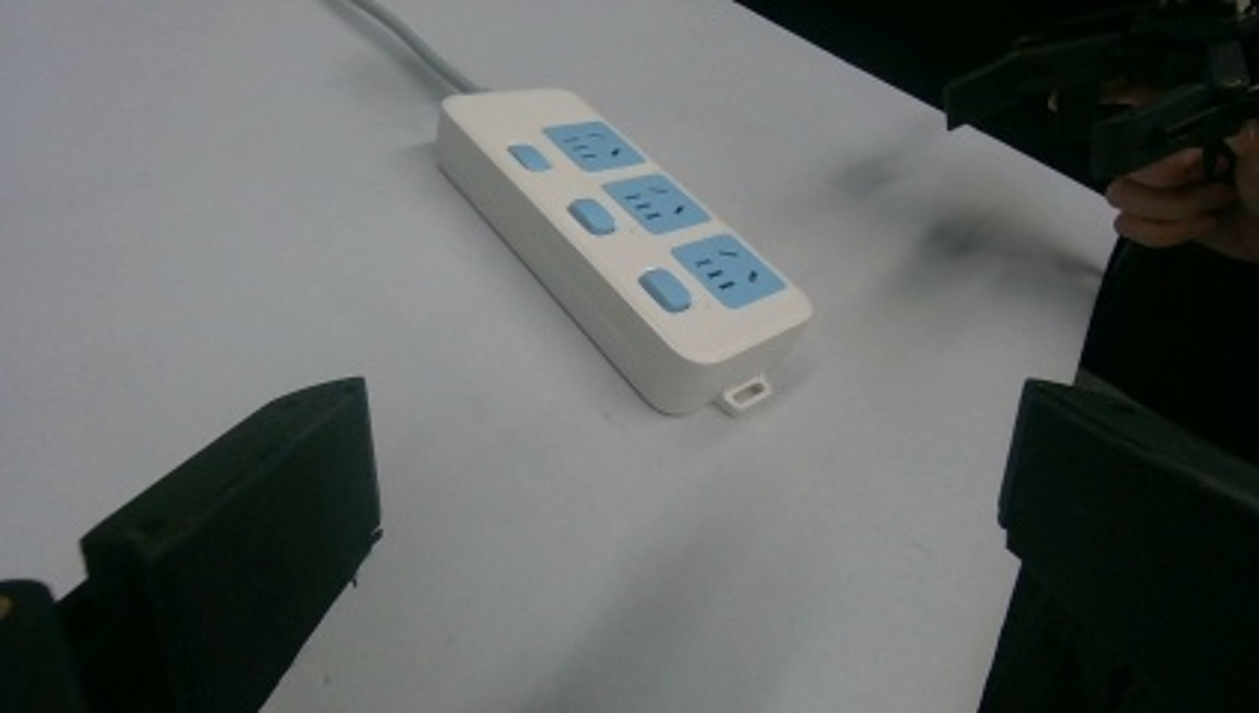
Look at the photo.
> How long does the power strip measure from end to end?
about 17.5cm
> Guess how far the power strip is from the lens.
about 21.3cm
